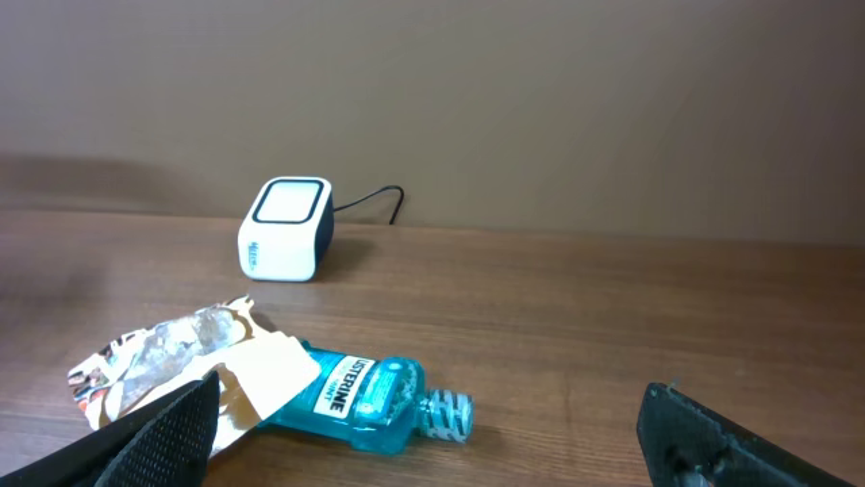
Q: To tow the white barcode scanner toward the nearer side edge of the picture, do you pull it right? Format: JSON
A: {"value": "no"}
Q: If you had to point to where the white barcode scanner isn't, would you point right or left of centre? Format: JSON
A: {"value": "right"}
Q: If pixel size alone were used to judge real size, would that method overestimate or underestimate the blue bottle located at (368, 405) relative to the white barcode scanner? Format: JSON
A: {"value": "overestimate"}
